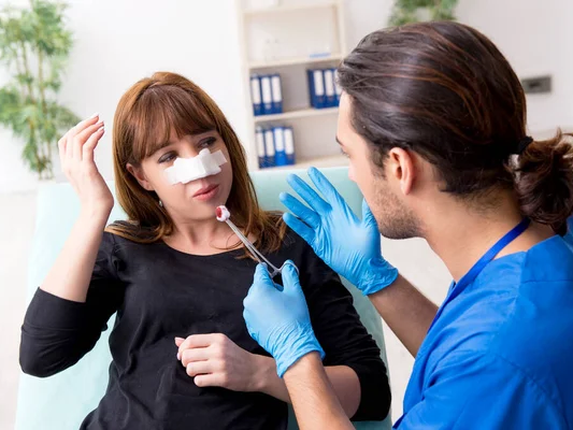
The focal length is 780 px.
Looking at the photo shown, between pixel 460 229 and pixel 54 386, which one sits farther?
pixel 54 386

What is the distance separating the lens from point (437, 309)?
1.39 meters

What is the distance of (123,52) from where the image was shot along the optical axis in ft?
16.0

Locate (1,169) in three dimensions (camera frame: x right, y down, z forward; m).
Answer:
(-1.80, -0.29, 4.93)

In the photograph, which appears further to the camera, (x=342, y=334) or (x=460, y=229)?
(x=342, y=334)

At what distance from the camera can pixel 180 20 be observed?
4873mm

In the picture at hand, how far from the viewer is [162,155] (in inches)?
59.1

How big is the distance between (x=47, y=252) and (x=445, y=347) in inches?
41.0

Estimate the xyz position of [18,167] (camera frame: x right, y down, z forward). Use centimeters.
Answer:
(-169, -30, 494)

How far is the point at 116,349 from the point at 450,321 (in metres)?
0.69

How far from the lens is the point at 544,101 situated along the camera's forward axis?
5319 millimetres

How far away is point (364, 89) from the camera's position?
1.06m

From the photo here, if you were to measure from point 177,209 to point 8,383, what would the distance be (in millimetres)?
1520

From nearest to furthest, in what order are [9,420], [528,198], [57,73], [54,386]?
[528,198] → [54,386] → [9,420] → [57,73]

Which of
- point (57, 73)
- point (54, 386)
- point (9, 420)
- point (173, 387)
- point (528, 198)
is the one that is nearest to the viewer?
point (528, 198)

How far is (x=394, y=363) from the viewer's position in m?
2.61

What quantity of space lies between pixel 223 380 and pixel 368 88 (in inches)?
22.1

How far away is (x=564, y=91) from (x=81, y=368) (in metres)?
4.48

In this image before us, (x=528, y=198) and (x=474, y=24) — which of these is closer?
(x=528, y=198)

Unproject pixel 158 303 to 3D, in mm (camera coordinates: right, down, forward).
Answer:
(-234, 162, 1430)

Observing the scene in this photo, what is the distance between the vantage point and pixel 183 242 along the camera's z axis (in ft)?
5.08

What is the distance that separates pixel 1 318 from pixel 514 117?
2.67m

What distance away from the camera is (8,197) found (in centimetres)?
488
